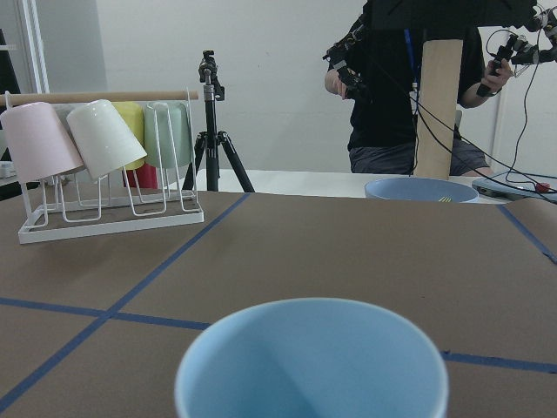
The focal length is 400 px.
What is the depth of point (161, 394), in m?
0.252
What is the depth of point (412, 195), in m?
0.811
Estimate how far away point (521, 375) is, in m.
0.262
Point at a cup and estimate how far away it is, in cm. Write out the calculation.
Position in the image: (107, 144)
Endpoints: (89, 103), (120, 168)
Span in the image = √((120 - 89)² + (168 - 103)²) = 72 px
Physical span ≈ 8.6 cm
Depth = focal length · physical span / span in the image = 400 · 8.6 / 72 = 47.8 cm
